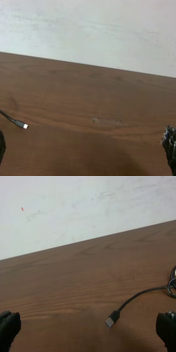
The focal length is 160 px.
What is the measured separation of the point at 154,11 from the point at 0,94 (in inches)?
20.55

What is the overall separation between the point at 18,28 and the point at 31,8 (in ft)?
0.297

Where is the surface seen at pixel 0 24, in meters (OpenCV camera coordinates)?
(-0.316, -0.231, 0.557)

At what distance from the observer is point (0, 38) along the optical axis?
23.02 inches

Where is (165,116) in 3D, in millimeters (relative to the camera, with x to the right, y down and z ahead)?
(195, 71, 405)

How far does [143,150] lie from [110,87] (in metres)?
0.224

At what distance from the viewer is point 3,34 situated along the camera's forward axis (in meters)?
0.577

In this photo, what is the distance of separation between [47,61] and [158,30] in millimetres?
406

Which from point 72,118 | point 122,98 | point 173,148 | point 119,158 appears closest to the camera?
point 173,148

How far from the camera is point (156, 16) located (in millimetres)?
522

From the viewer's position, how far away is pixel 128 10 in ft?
1.696

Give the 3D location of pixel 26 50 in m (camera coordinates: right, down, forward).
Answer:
(-0.240, -0.145, 0.604)

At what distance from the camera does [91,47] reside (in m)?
0.585

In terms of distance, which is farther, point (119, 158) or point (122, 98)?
point (122, 98)

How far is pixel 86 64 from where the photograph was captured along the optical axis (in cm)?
61.8

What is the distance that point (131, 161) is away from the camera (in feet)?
0.925

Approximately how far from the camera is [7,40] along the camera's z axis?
0.587 meters

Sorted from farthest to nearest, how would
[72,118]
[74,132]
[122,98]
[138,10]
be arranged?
[138,10] → [122,98] → [72,118] → [74,132]

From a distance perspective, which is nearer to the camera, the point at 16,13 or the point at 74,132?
the point at 74,132

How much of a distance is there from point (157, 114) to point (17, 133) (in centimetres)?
33.0

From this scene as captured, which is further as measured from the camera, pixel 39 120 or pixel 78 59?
pixel 78 59

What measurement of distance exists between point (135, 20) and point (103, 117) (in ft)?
1.167

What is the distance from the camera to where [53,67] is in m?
0.554
